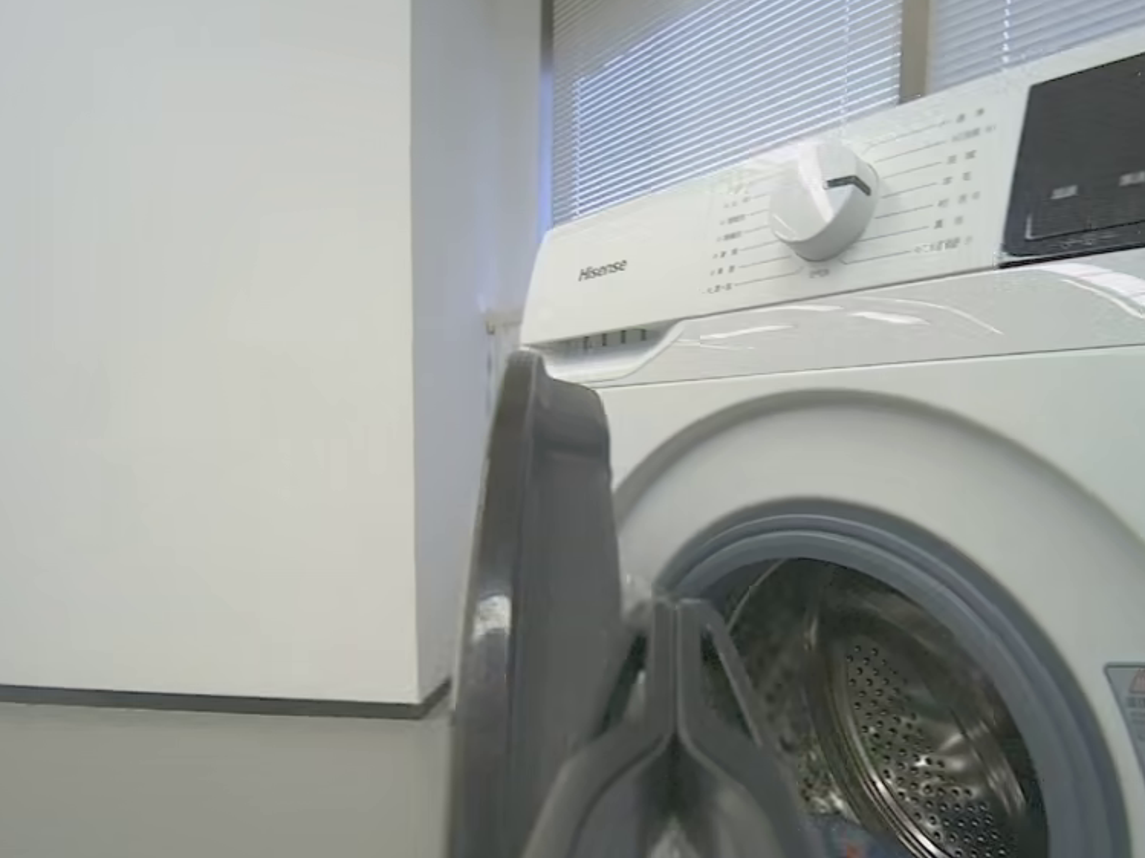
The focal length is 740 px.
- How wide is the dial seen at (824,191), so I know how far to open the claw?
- It's about 4.6 cm across.
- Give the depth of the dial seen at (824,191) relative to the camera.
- It's roughly 33.4 cm from the lens.
